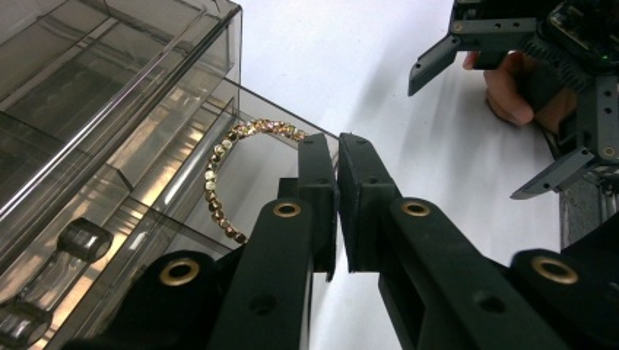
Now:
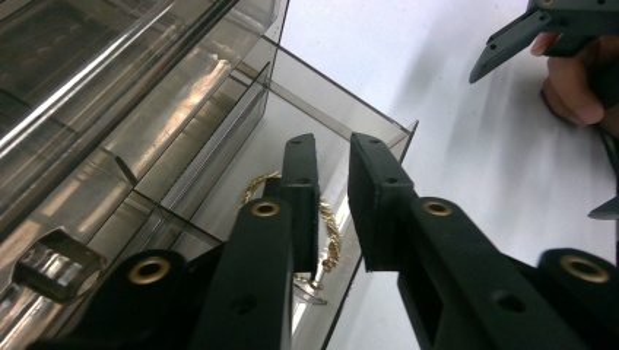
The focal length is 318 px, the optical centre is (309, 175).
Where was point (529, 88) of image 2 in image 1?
[474, 97]
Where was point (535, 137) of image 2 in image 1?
[481, 139]
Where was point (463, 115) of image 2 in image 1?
[414, 125]
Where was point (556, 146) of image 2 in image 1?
[501, 144]
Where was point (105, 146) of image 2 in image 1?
[109, 163]
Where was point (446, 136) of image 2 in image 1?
[399, 144]
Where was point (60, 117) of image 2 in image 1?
[81, 147]
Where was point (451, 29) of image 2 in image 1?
[402, 53]
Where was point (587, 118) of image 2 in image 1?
[521, 119]
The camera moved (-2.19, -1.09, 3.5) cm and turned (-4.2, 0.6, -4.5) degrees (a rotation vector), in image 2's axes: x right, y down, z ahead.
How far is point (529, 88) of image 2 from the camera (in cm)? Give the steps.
Same point in image 1: (474, 97)
Lens distortion: small
Without the rotation = (474, 97) rotated by (4.2, -0.6, 4.5) degrees = (480, 86)
Shift in x = 480 - 529 = -49 px
Pixels from centre = 480 - 309 = 171 px
Depth = (focal length × move right - pixels from centre × move ahead) / shift = (318 × (-2.19) - 171 × 3.5) / (-49) = (-696.42 - 598.5) / (-49) = -1294.92 / (-49) = 26.4 cm
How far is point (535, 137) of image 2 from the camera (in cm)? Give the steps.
Same point in image 1: (481, 139)
Lens distortion: small
Without the rotation = (481, 139) rotated by (4.2, -0.6, 4.5) degrees = (482, 129)
Shift in x = 482 - 535 = -53 px
Pixels from centre = 482 - 309 = 173 px
Depth = (focal length × move right - pixels from centre × move ahead) / shift = (318 × (-2.19) - 173 × 3.5) / (-53) = (-696.42 - 605.5) / (-53) = -1301.92 / (-53) = 24.6 cm
